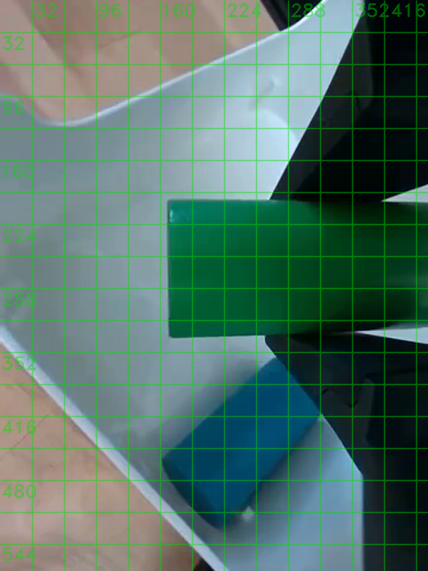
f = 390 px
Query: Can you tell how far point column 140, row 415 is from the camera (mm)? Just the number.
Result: 144
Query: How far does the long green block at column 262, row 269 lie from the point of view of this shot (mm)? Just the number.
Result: 72
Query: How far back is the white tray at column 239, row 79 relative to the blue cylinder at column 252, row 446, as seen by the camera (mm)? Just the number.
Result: 63
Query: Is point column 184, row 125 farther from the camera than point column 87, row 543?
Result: yep
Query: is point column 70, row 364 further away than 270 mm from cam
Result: nope
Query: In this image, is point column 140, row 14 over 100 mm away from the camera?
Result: yep
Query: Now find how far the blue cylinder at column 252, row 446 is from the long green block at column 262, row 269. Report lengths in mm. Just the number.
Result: 85
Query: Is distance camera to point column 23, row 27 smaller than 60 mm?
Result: nope
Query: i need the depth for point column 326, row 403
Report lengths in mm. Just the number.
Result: 67
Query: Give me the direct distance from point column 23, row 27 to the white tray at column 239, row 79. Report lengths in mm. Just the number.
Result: 95
